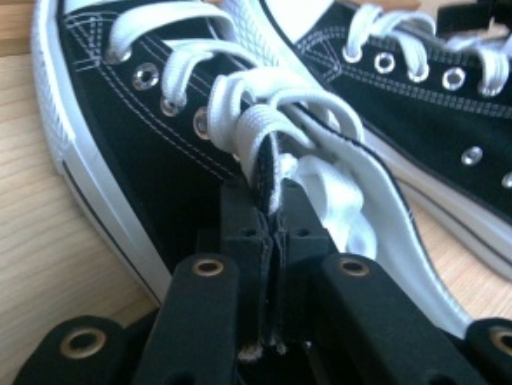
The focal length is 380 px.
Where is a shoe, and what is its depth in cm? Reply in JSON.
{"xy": [169, 117], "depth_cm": 12.3}
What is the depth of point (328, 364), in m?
0.073
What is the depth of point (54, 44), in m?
0.119
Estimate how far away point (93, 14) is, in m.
0.127
